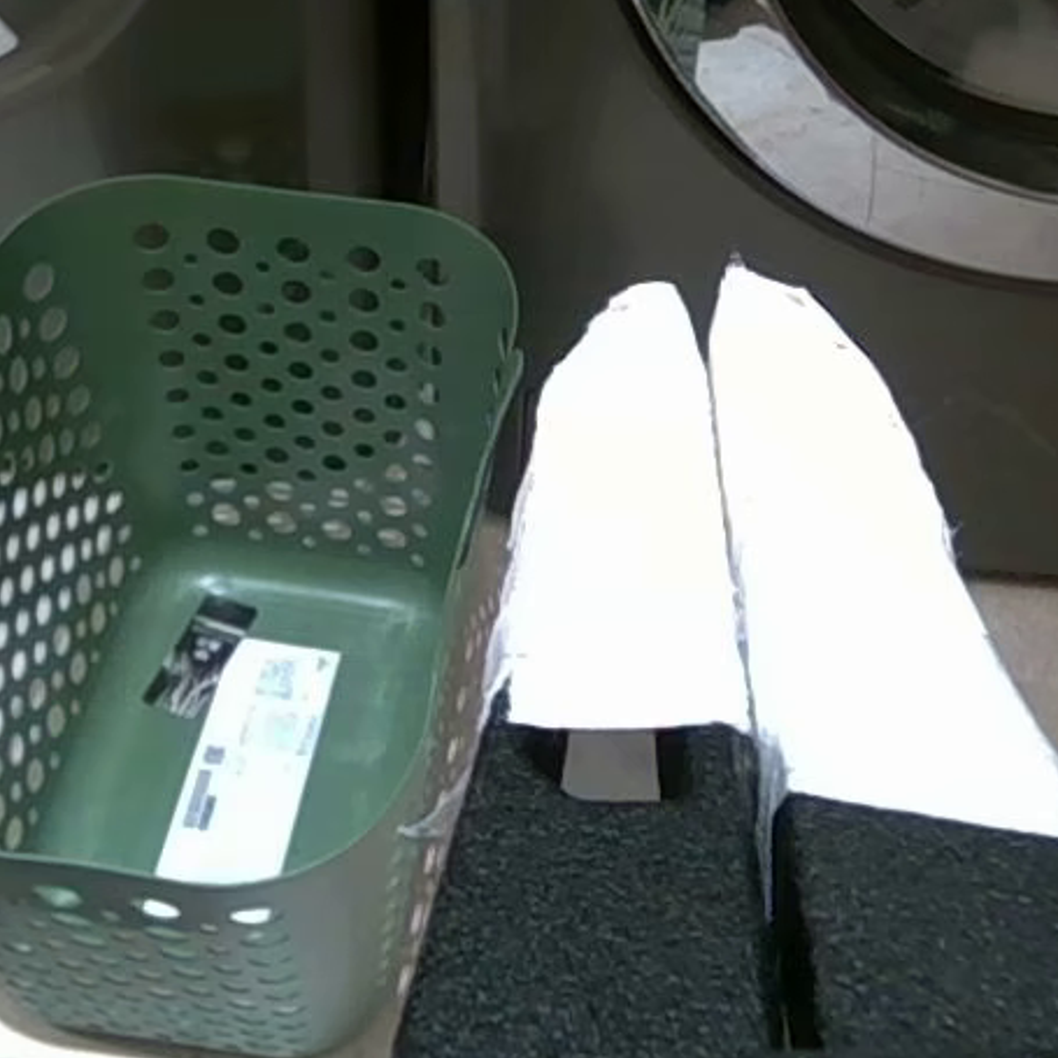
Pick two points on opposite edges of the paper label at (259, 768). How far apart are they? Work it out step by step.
True size: about 7.3 cm
Endpoints: (194, 749), (308, 783)
Size in pixels = sqrt((308 - 194)^2 + (783 - 749)^2) = 119 px
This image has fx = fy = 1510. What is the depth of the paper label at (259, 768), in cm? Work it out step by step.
Depth = focal length * true size / size in pixels = 1510 * 7.3 / 119 = 92.6 cm
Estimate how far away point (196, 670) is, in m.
0.949
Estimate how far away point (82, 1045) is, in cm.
79.0
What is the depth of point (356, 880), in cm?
62.6
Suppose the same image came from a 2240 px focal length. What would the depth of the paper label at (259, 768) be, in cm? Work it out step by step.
Depth = focal length * true size / size in pixels = 2240 * 7.3 / 119 = 137.4 cm
